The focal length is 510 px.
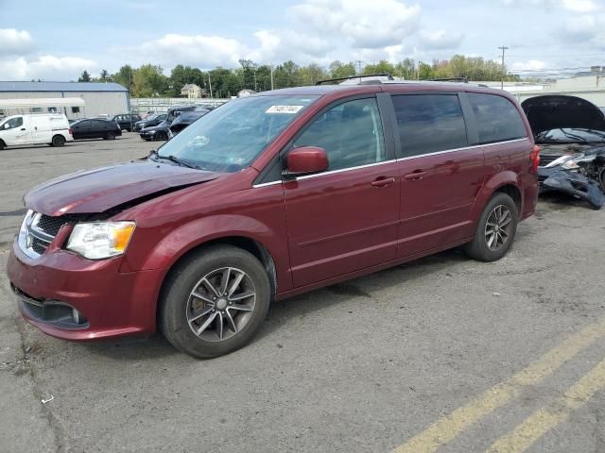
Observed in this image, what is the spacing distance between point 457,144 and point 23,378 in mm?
3947

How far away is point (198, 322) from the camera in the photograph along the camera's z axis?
3.32 m

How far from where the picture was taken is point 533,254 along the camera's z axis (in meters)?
5.70

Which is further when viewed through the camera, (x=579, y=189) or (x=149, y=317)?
(x=579, y=189)

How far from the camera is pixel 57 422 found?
2.75 metres

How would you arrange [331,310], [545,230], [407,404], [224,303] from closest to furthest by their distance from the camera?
1. [407,404]
2. [224,303]
3. [331,310]
4. [545,230]

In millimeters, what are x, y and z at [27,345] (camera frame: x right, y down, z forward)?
(-1959, 853, 3623)

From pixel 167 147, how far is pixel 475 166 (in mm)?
2854

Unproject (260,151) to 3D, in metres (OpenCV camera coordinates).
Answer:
(-0.30, -0.53, 3.60)

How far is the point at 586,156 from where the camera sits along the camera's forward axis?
27.8ft

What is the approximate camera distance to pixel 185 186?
3299mm

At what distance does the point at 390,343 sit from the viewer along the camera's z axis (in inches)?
141

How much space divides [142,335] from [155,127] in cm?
2630

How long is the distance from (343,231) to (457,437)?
1748 mm

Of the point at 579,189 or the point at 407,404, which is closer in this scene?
the point at 407,404

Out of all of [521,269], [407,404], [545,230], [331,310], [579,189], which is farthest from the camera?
[579,189]

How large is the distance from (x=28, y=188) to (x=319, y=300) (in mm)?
9240

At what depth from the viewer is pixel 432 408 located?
9.23 feet

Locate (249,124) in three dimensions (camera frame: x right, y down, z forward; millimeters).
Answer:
(-426, -817, 4047)

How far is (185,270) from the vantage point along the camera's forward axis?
124 inches

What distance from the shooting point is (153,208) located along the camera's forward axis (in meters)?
3.07

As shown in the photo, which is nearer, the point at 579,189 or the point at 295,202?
the point at 295,202

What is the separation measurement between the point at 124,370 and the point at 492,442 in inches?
87.8
